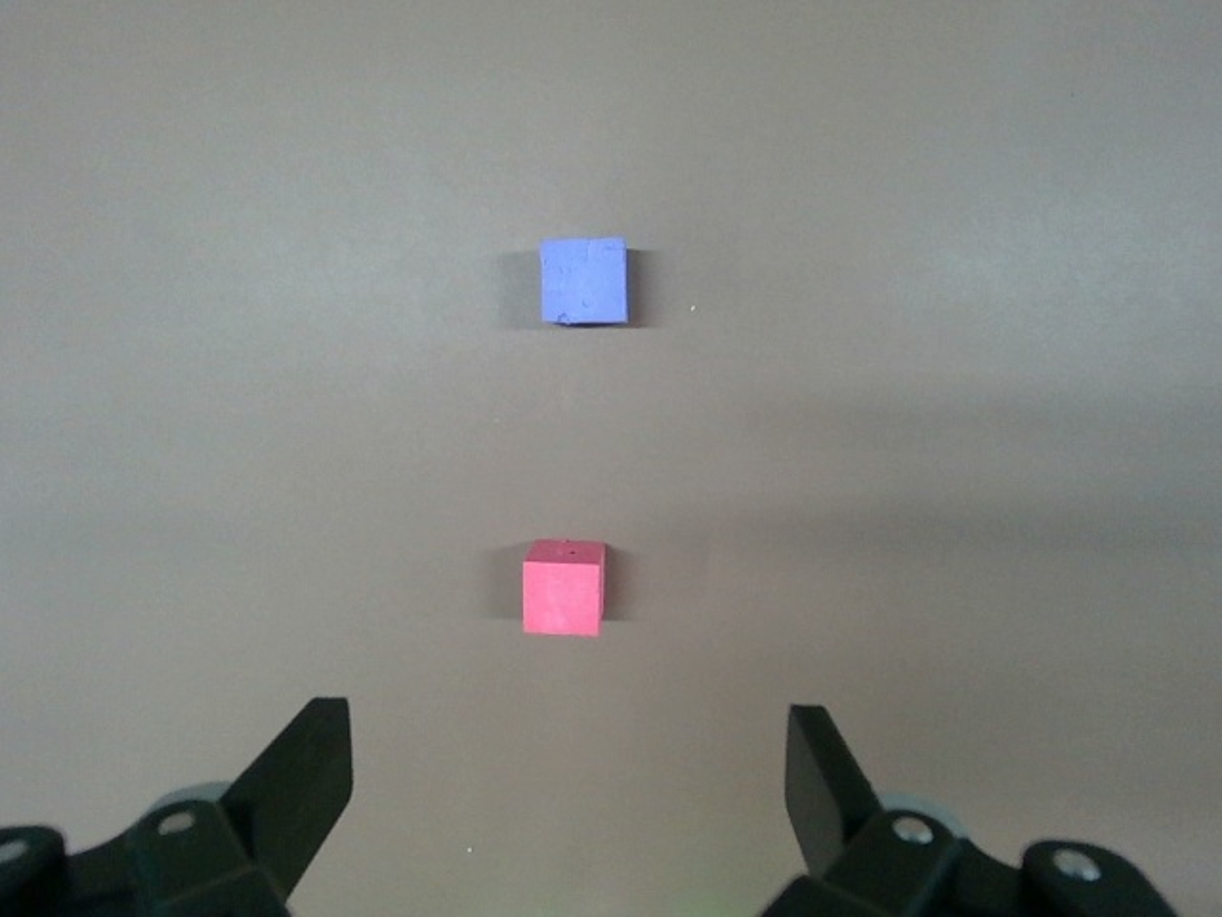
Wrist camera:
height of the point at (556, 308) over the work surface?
5.8 centimetres
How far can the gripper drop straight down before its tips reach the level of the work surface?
45.8 centimetres
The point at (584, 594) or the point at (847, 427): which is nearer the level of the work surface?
The point at (847, 427)
